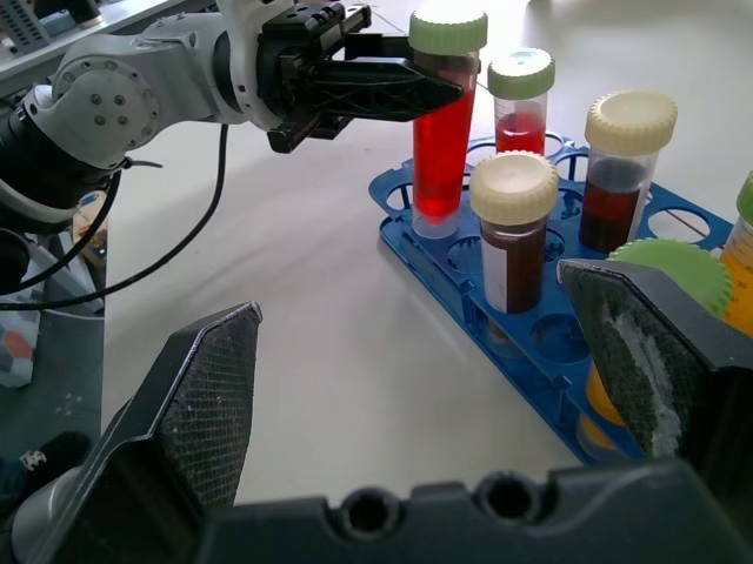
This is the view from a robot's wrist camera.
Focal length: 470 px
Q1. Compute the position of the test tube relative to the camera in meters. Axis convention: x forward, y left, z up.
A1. (0.188, -0.107, 0.065)

